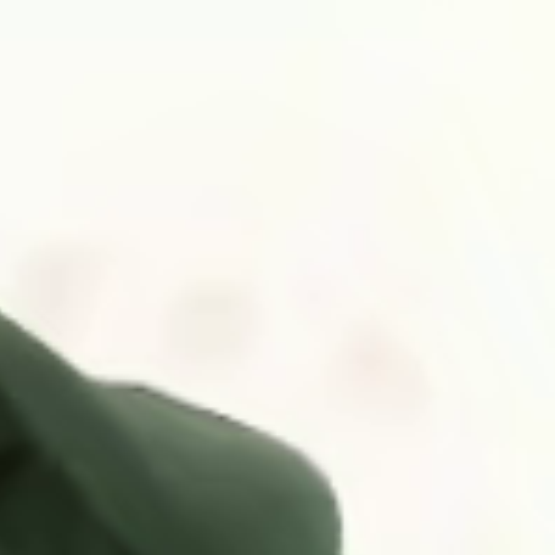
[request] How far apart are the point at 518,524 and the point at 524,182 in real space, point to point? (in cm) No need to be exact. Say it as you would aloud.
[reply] fourteen centimetres
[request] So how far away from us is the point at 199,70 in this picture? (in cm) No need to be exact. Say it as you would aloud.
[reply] fifty-seven centimetres
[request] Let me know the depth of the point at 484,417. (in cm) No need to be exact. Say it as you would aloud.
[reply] forty-nine centimetres
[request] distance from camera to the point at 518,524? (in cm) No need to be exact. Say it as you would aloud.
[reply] forty-eight centimetres
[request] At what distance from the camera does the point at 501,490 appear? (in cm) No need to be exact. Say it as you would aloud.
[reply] forty-eight centimetres
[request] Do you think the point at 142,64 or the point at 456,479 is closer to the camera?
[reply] the point at 456,479
